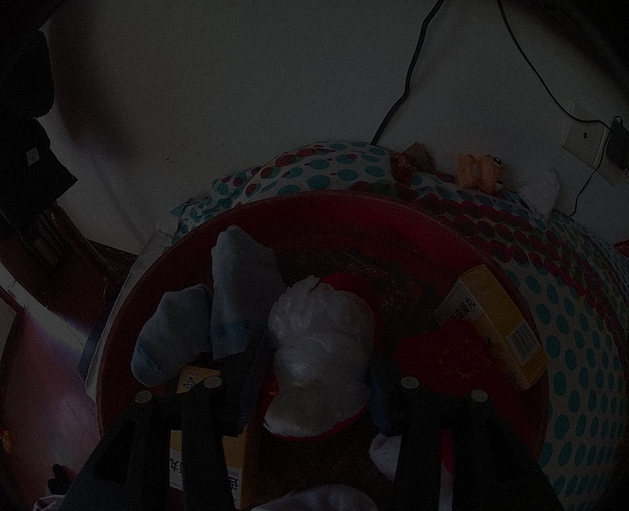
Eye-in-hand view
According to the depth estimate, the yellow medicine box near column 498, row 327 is 10.7 cm from the camera.
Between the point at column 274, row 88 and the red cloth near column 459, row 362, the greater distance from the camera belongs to the point at column 274, row 88.
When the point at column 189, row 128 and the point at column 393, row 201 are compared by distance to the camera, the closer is the point at column 393, row 201.
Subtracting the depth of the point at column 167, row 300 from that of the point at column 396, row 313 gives 4.2 cm.
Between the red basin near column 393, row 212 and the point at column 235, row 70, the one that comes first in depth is the red basin near column 393, row 212.
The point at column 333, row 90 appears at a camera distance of 26.7 cm.
